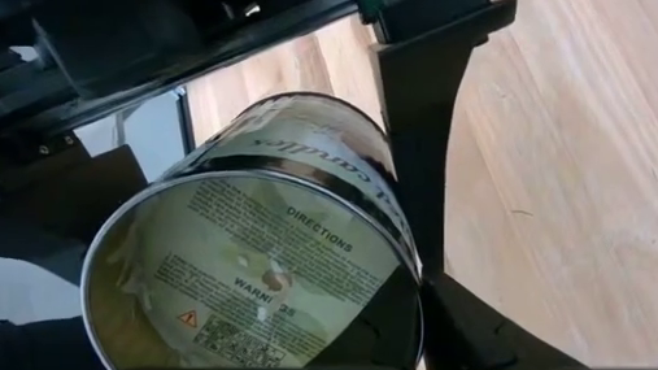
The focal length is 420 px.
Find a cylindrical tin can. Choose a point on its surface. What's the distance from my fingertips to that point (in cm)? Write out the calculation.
Where the fingertips would meet: at (414, 283), depth ≈ 10.9 cm
Cylindrical tin can: at (251, 264), depth ≈ 11.9 cm
Ahead = object depth - fingertip depth = 11.9 - 10.9 = 1.0 cm
Right of the fingertips ≈ -4.5 cm
Down from the fingertips ≈ -0.4 cm
Straight-line distance = √(ahead² + right² + down²) = √(1.0² + (-4.5)² + (-0.4)²) = 4.6 cm
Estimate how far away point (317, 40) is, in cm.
38.0
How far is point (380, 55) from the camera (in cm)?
8.6
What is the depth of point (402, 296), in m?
0.084
